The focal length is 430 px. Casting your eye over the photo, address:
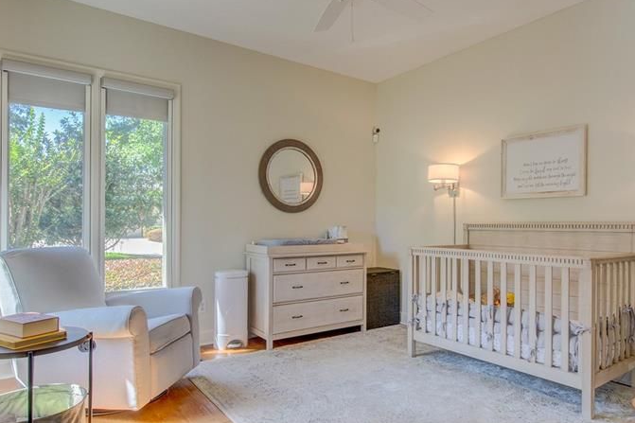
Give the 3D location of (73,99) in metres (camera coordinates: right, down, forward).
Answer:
(-1.79, -0.82, 3.29)

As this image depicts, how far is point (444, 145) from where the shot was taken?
4.13 metres

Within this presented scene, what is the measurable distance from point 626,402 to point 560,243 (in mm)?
1110

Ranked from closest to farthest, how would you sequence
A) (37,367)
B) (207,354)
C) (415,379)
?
(37,367)
(415,379)
(207,354)

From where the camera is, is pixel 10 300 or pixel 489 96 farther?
pixel 489 96

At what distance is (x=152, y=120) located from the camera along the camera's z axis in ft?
11.9

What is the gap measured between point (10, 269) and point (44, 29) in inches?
69.3

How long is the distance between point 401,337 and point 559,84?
2439 mm

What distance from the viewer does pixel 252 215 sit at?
405cm

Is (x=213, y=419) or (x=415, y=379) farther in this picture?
(x=415, y=379)

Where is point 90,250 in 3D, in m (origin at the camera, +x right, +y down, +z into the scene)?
(-1.69, 0.29, 3.28)

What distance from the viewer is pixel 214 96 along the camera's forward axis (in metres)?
3.87

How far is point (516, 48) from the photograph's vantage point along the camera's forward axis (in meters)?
3.51

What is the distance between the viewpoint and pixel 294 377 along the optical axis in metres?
2.89

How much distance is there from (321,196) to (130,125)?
190 centimetres

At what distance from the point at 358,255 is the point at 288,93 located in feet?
5.71

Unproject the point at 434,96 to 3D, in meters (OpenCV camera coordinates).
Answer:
(1.16, -1.12, 4.23)

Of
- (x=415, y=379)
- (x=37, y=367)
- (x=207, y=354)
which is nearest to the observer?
(x=37, y=367)

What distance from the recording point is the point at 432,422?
7.18 ft

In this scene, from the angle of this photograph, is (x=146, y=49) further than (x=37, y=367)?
Yes

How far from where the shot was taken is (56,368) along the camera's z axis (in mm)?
2329

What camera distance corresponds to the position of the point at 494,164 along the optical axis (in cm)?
366

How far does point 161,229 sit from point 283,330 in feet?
4.35
